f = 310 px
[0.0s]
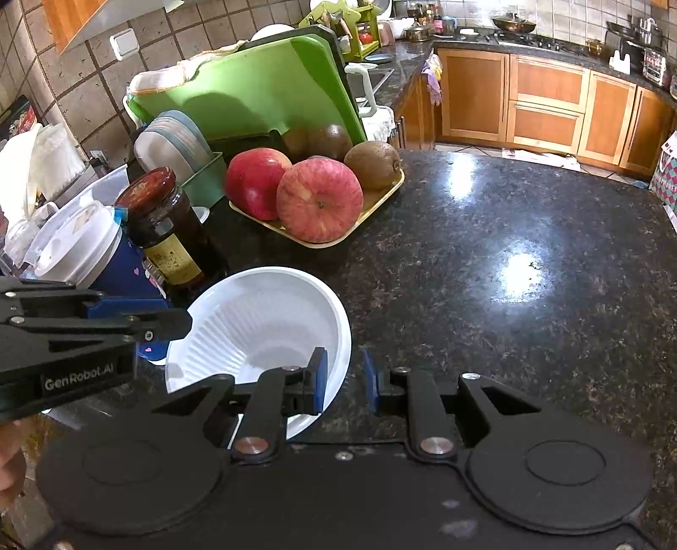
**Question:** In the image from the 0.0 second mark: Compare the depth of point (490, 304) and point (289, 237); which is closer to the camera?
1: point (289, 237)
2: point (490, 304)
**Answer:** 2: point (490, 304)

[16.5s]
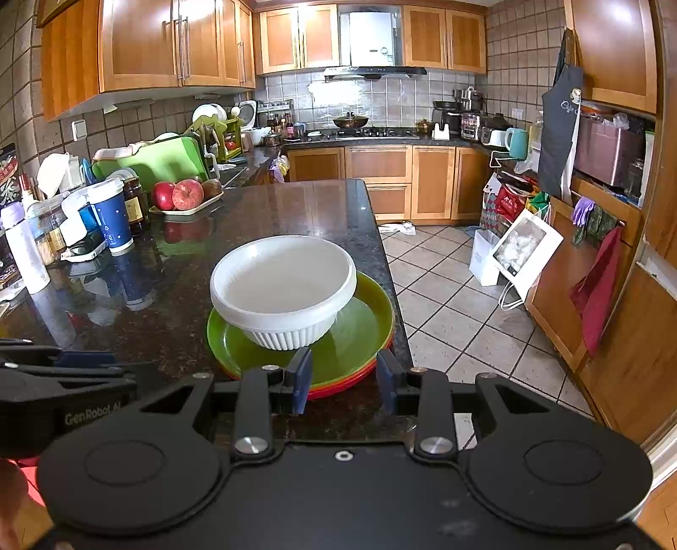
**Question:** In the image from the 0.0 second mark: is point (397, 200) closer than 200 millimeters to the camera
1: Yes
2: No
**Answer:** 2: No

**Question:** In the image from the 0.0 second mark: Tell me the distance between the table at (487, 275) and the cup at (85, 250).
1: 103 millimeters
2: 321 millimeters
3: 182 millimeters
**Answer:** 2: 321 millimeters

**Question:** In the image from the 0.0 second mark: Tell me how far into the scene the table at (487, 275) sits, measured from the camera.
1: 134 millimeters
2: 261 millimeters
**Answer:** 2: 261 millimeters

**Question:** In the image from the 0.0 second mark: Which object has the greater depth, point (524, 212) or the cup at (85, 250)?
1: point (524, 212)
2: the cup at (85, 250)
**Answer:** 1: point (524, 212)

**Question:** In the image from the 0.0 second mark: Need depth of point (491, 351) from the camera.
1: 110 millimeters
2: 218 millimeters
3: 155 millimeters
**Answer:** 2: 218 millimeters

